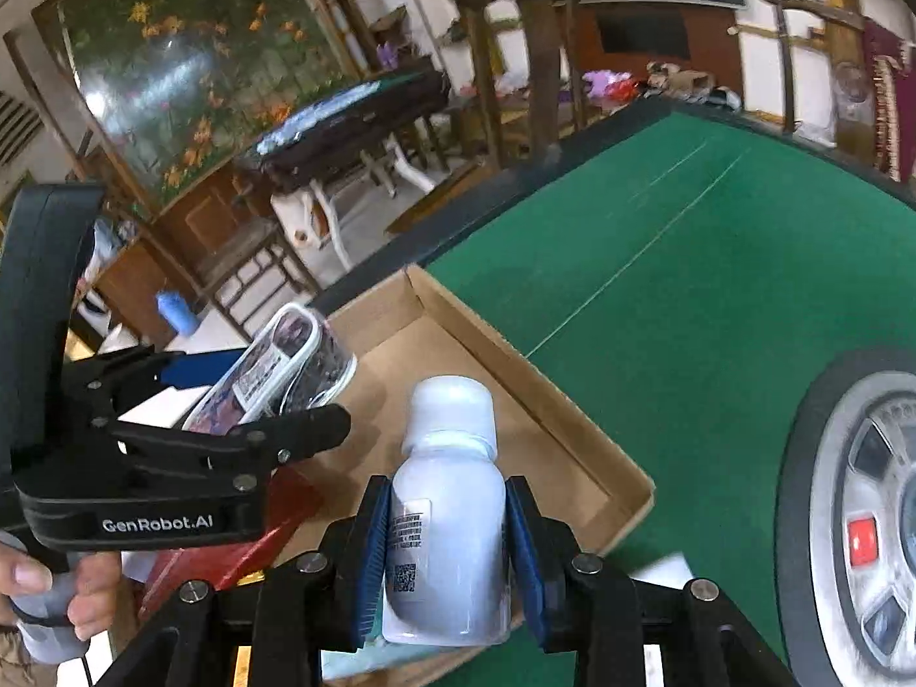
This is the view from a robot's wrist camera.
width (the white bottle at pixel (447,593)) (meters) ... 0.031
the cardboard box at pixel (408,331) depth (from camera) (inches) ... 10.7
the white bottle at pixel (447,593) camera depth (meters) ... 0.089
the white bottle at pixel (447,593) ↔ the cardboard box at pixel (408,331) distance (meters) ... 0.204
